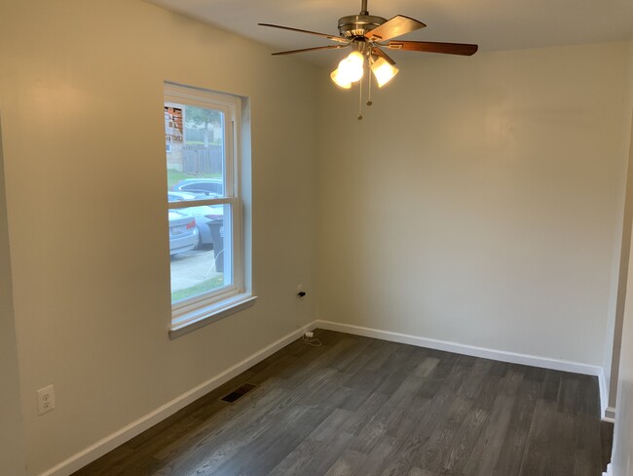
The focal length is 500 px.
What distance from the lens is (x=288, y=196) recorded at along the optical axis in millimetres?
4137

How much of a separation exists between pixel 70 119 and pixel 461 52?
71.9 inches

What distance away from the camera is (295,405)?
3.24 meters

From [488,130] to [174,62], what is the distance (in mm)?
2352

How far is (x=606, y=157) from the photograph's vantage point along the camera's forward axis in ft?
11.5

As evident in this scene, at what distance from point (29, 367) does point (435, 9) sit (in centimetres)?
272

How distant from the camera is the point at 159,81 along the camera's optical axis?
2814 millimetres

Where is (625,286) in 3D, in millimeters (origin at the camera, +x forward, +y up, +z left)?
(3008, -290, -1862)

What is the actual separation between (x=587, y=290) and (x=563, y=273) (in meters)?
0.20

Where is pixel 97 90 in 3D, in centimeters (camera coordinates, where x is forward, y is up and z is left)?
(248, 73, 109)

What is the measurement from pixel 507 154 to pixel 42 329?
3.28 meters

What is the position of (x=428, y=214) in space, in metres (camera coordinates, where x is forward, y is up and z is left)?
(4.13, 0.20, -0.93)

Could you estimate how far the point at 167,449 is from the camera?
107 inches

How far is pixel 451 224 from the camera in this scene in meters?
4.06

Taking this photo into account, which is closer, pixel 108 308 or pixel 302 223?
pixel 108 308

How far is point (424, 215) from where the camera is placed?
415cm

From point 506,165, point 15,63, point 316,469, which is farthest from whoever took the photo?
point 506,165

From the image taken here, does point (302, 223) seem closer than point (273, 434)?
No

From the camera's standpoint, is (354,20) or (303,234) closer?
(354,20)

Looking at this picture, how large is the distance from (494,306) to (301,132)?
2.13m

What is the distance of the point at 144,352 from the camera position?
2867mm

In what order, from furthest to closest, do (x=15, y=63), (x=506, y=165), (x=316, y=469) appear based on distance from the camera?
1. (x=506, y=165)
2. (x=316, y=469)
3. (x=15, y=63)

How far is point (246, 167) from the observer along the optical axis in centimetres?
366
